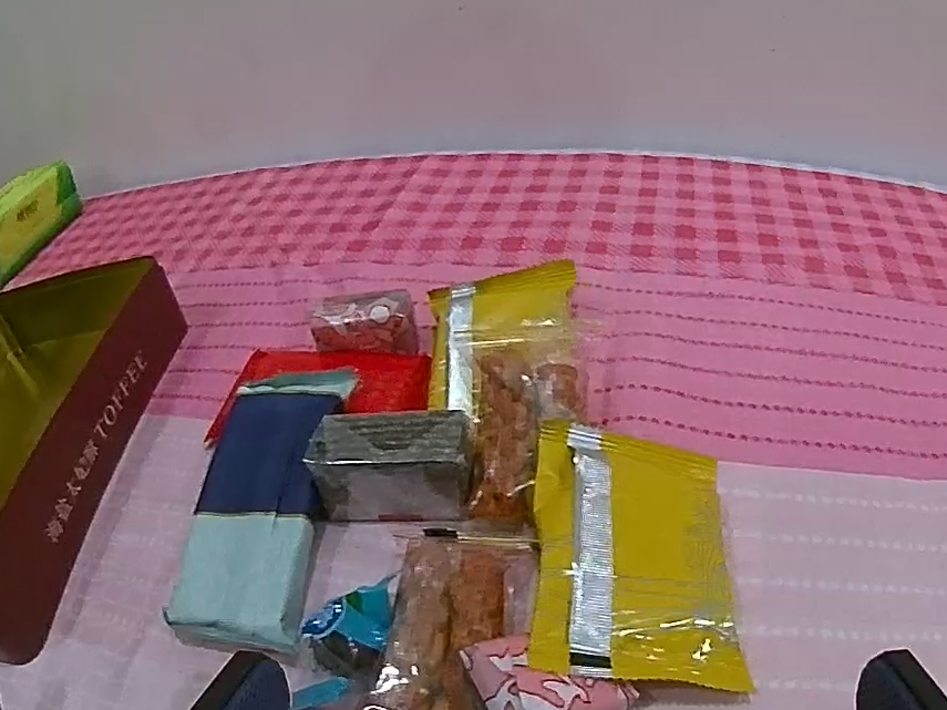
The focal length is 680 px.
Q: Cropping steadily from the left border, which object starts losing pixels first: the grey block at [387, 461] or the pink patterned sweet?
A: The grey block
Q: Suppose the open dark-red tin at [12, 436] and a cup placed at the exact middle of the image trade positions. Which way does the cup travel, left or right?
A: Left
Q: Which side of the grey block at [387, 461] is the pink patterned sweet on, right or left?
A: Right
